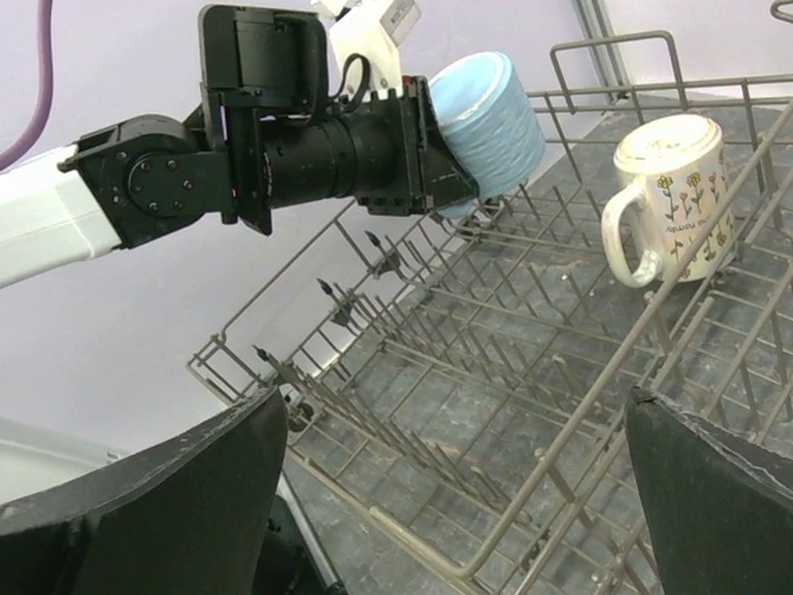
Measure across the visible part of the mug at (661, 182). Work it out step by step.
Physical size ~ 13.4 cm
Endpoints: (653, 120), (673, 276)
Size in pixels = sqrt((673 - 653)**2 + (276 - 120)**2) = 157 px
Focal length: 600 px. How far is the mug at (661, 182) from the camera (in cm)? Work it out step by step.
Distance = focal length * physical size / size in pixels = 600 * 13.4 / 157 = 51.2 cm
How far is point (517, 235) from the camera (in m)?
0.77
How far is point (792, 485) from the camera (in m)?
0.09
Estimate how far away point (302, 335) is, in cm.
82.8
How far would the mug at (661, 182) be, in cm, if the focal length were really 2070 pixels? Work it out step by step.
Distance = focal length * physical size / size in pixels = 2070 * 13.4 / 157 = 176.7 cm
